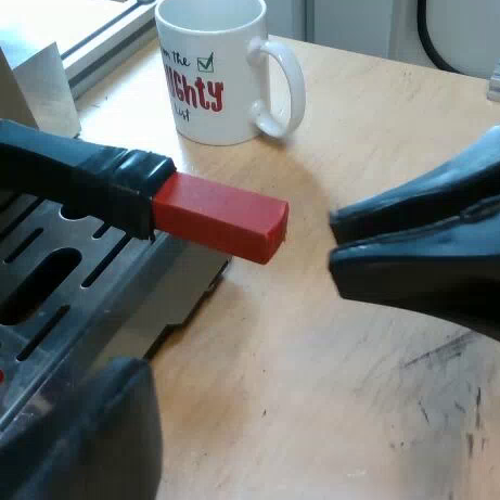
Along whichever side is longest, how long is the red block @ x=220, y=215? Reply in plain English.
It comes to about 49 mm.
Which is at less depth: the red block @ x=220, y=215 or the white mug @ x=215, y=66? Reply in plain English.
That's the red block.
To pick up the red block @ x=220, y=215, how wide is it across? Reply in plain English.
24 mm, roughly.
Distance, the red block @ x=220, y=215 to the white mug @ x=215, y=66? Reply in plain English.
roughly 274 mm
